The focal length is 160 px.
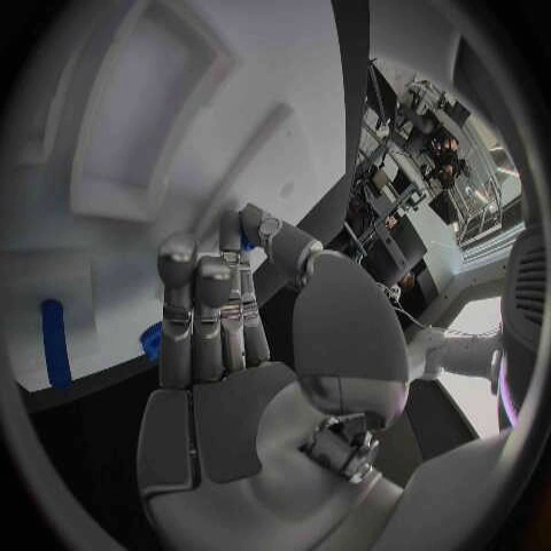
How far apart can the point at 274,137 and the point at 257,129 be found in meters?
0.012

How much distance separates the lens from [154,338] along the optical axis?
0.163 meters

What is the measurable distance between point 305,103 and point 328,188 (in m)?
0.144

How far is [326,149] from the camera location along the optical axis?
13.1cm

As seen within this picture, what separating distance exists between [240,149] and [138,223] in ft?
0.234

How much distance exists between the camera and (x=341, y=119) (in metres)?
0.106

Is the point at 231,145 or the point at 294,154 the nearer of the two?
the point at 231,145

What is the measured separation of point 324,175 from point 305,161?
0.186 ft

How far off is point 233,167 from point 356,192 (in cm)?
137.9

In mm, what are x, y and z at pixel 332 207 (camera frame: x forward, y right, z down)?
(292, 125, -112)

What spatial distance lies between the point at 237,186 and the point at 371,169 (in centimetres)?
138.5

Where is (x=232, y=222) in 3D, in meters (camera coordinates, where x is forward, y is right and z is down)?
(0.111, -0.030, -0.032)

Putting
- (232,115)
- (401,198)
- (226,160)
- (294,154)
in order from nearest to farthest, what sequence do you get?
1. (232,115)
2. (226,160)
3. (294,154)
4. (401,198)

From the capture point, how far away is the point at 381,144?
841mm

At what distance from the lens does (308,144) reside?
0.108 meters

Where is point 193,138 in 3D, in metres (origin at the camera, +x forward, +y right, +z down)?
(0.059, -0.039, -0.054)

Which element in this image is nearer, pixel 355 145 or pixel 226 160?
pixel 226 160

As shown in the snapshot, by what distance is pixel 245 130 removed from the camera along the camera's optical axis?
73 millimetres

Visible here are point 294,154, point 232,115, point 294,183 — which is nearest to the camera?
point 232,115

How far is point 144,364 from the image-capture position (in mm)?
245

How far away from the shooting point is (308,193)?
0.176 m

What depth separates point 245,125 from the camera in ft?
0.232
